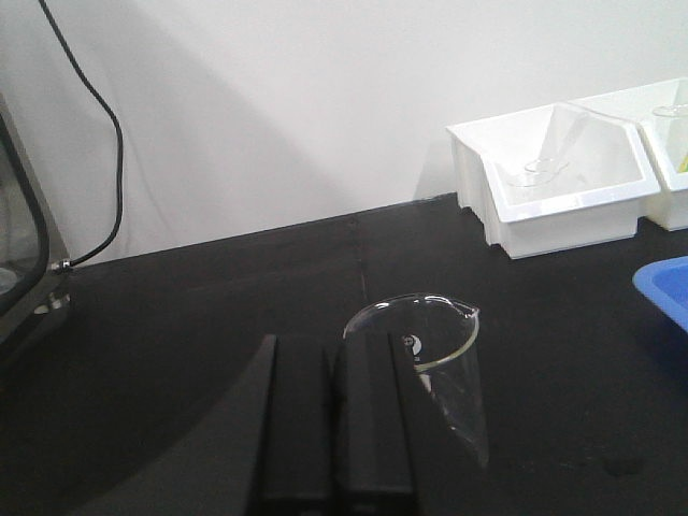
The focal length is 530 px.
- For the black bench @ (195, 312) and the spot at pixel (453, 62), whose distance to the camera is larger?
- The spot at pixel (453, 62)
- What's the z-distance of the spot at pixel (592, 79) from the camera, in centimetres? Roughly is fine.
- About 74 centimetres
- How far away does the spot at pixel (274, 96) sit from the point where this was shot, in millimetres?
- About 755 millimetres
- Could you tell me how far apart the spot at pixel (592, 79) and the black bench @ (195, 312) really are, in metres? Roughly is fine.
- About 0.62 metres
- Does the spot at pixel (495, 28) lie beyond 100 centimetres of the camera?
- No
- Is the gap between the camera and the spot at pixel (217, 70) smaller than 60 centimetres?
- No
